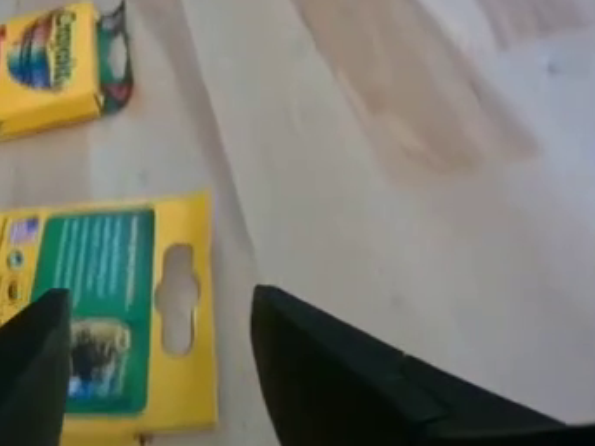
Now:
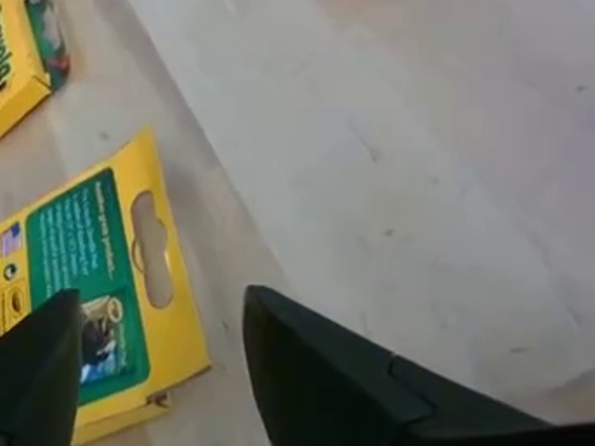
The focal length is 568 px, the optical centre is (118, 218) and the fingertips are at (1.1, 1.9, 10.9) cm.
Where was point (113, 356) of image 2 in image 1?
[109, 381]
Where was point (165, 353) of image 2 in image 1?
[167, 398]
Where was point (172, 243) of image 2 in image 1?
[205, 303]
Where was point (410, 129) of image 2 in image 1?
[426, 293]
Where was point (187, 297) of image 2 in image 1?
[207, 358]
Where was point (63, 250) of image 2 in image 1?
[81, 263]
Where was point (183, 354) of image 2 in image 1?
[185, 405]
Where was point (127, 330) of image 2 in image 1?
[130, 362]
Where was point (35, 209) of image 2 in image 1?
[60, 213]
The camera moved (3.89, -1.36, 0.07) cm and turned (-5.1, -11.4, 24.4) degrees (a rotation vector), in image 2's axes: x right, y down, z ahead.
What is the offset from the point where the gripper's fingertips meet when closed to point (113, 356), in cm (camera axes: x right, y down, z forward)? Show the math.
In image 1: (109, 381)
Lens distortion: small
With the camera's turn undone = (109, 381) rotated by (5.1, 11.4, -24.4) degrees = (278, 298)
Parallax in x = 278 - 113 = 165 px
Pixels from centre = 278 - 118 = 160 px
Depth = (focal length * move right - pixels from centre * move ahead) / parallax = (568 * 3.89 - 160 * 0.07) / 165 = (2209.52 - 11.2) / 165 = 2198.32 / 165 = 13.3 cm
Right of the camera = (x - centre x) * depth / focal length = (113 - 118) * 13.3 / 568 = -0.1 cm
Down from the camera = (y - centre y) * depth / focal length = (356 - 218) * 13.3 / 568 = 3.2 cm
From the fingertips = (right, down, depth) - fingertips = (-0.1, 3.2, 13.3) - (1.1, 1.9, 10.9) = (-1.2, 1.3, 2.4) cm
Between the fingers? no
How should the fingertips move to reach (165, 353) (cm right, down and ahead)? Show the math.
In image 1: (167, 398)
Lens distortion: small
With the camera's turn undone = (167, 398) rotated by (5.1, 11.4, -24.4) degrees = (341, 291)
Parallax in x = 341 - 165 = 176 px
Pixels from centre = 341 - 118 = 223 px
Depth = (focal length * move right - pixels from centre * move ahead) / parallax = (568 * 3.89 - 223 * 0.07) / 176 = (2209.52 - 15.61) / 176 = 2193.91 / 176 = 12.5 cm
Right of the camera = (x - centre x) * depth / focal length = (165 - 118) * 12.5 / 568 = 1.0 cm
Down from the camera = (y - centre y) * depth / focal length = (353 - 218) * 12.5 / 568 = 3.0 cm
From the fingertips = (right, down, depth) - fingertips = (1.0, 3.0, 12.5) - (1.1, 1.9, 10.9) = (-0.1, 1.1, 1.6) cm
Between the fingers? maybe
